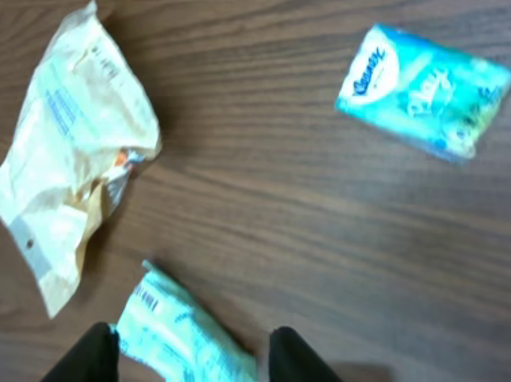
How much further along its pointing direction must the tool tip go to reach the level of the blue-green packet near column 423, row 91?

Approximately 152 millimetres

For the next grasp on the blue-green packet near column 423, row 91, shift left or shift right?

Right

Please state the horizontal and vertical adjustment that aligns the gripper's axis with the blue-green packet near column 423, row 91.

Right by 110 millimetres, up by 23 millimetres

